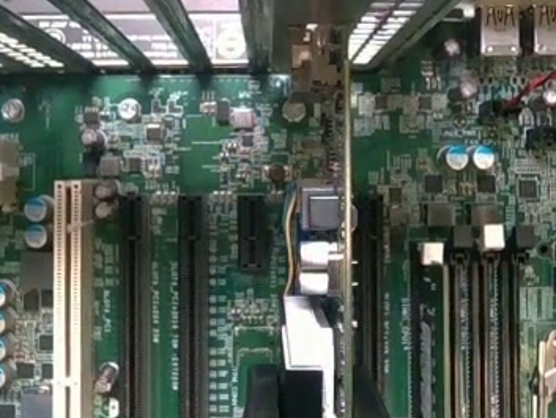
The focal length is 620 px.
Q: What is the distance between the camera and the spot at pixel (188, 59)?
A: 19.7 cm.
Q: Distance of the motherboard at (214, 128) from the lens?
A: 22.0 cm.
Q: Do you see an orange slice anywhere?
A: No.
